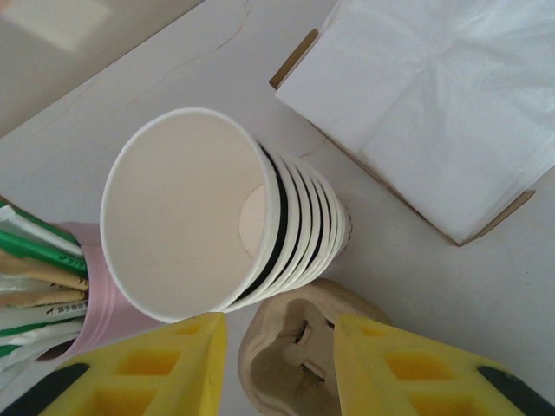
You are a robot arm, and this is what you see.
The point at x=516, y=269 has a depth from the camera of 0.266 m.
Comparing the point at x=225, y=110 with the point at x=199, y=375, the object at greater depth is the point at x=225, y=110.
From the camera, the point at x=470, y=204 is more distant than the point at x=376, y=346 by 0.169 m.
In the comparison between the point at x=342, y=125 and the point at x=38, y=143, the closer to the camera is the point at x=342, y=125.
Taking depth into account, the point at x=199, y=375 and the point at x=225, y=110 are 0.351 m apart.
